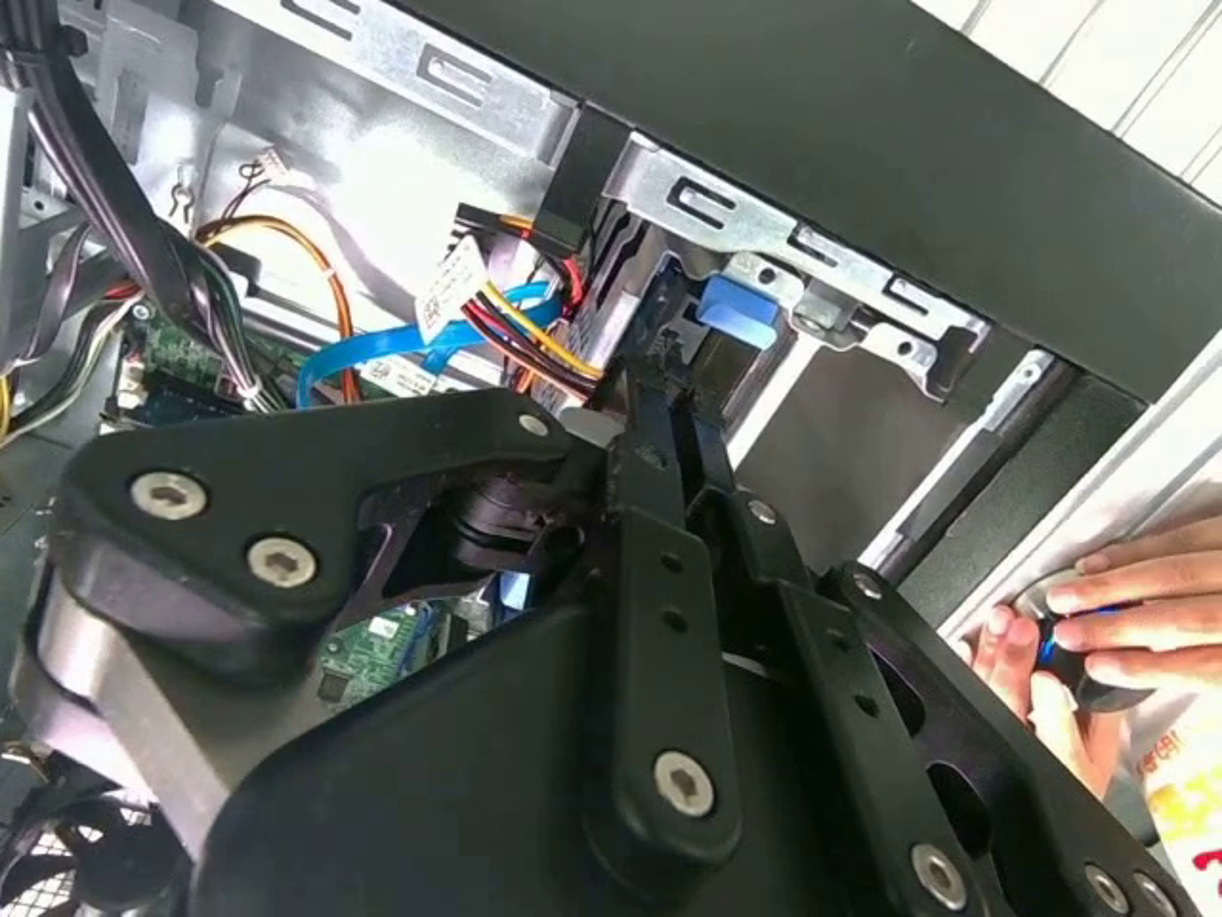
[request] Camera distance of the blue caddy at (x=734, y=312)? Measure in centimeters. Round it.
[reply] about 15 centimeters
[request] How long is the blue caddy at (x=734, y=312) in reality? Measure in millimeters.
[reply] about 17 millimeters
